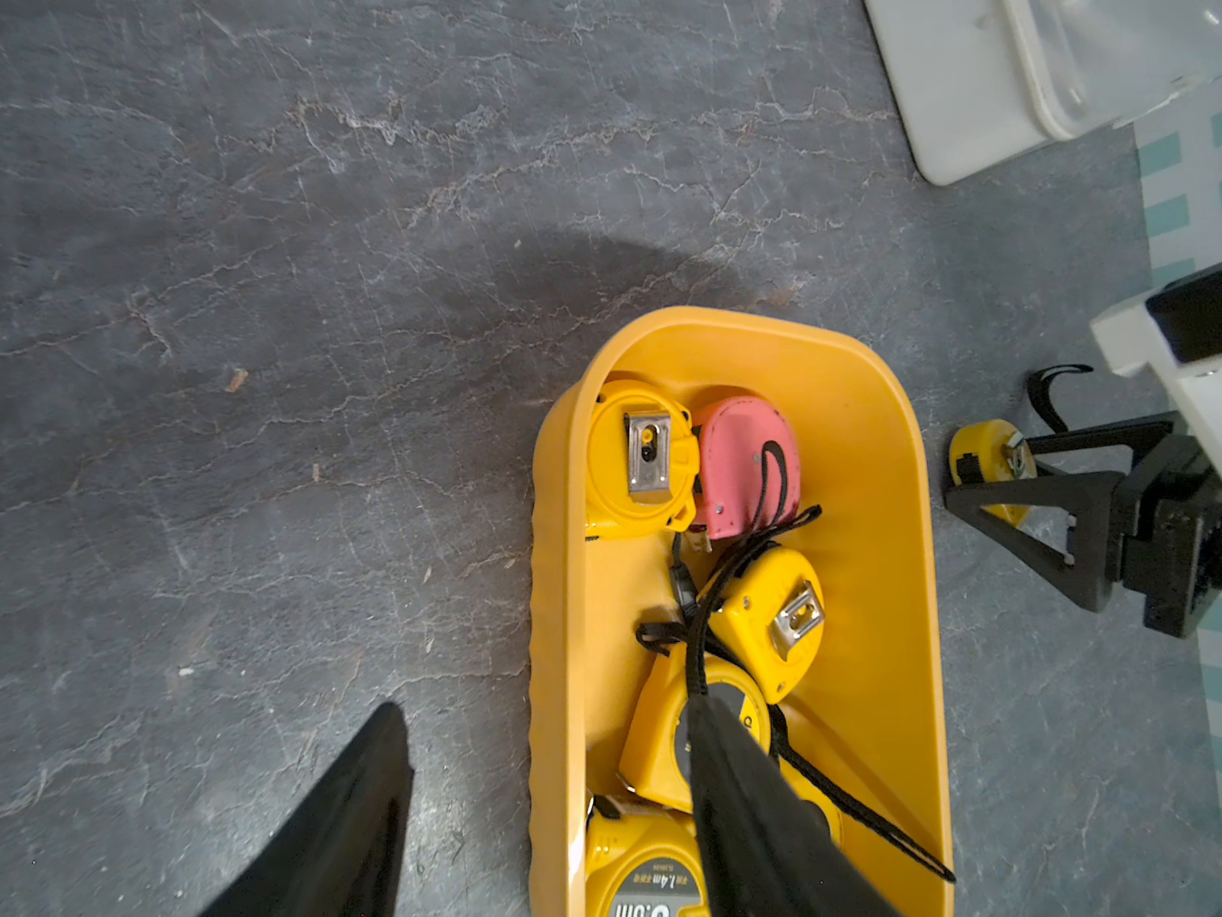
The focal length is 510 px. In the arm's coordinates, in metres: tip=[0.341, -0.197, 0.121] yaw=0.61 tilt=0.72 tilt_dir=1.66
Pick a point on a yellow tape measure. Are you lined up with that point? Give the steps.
Yellow tape measure: pixel (984, 468)
Where the gripper would land, going straight down: (427, 627)
Offset right in the picture ≈ 0.321 m
Offset up in the picture ≈ 0.065 m
Picture right, in the arm's axes = (cos(yaw), sin(yaw)) = (cos(0.61), sin(0.61)) = (0.820, 0.573)
Picture up, in the arm's axes = (-sin(yaw), cos(yaw)) = (-0.573, 0.820)
Move = offset right × picture right + offset up × picture up = 0.321 × (0.820, 0.573) + 0.065 × (-0.573, 0.820) = (0.226, 0.237) m
Goal = tip + move = (0.341, -0.197) + (0.226, 0.237) = (0.567, 0.040) m
Distance to move = √(0.226² + 0.237²) = 0.327 m
Lined up (within 0.02 m)? 0.327 ≥ 0.02, so no
